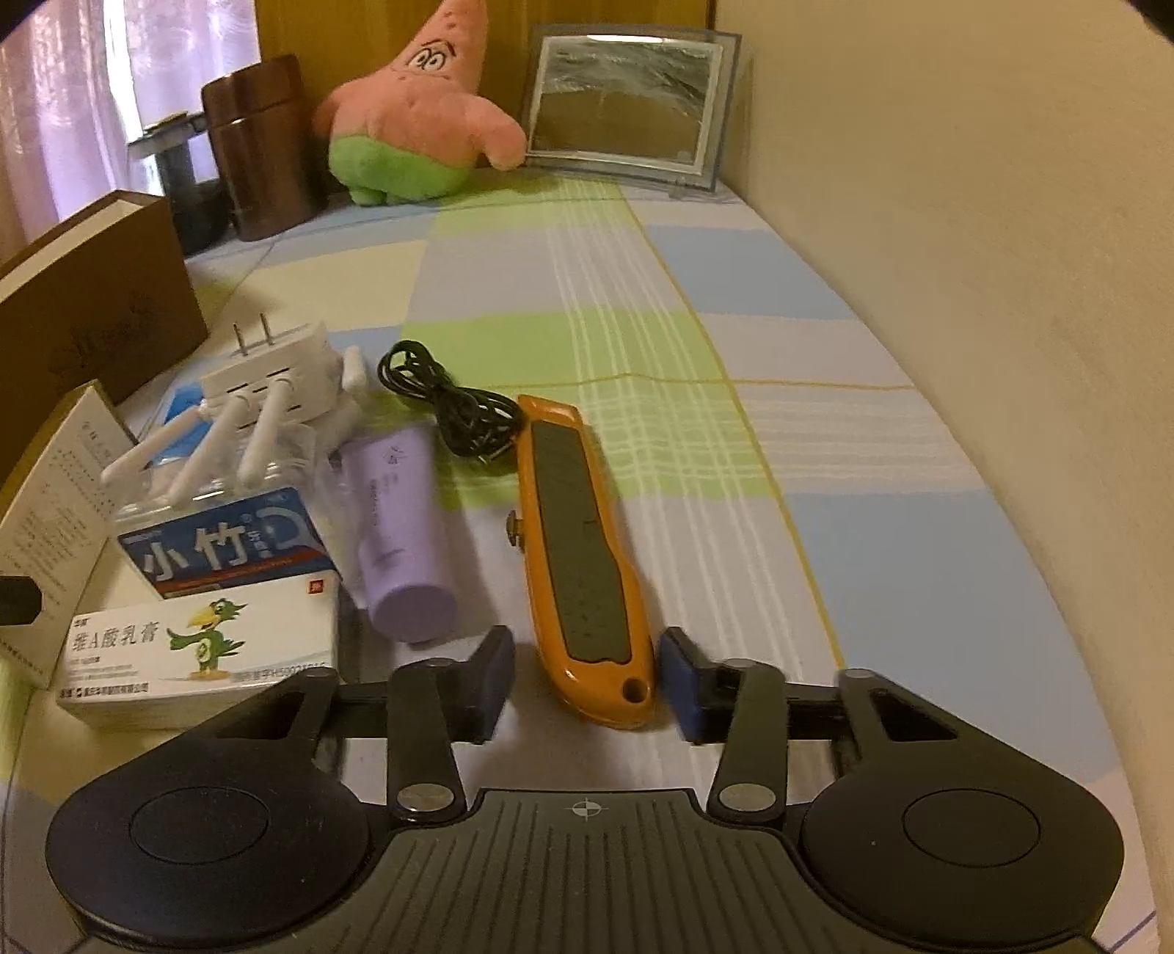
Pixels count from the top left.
The span of the orange utility knife from edge to edge is 32 millimetres.
The camera's distance to the pink star plush comes out to 385 millimetres.
From where the picture was taken, the blue-and-white box @ (228, 544) is about 152 millimetres away.
Of the purple tube and the brown canister, the one with the larger depth is the brown canister.
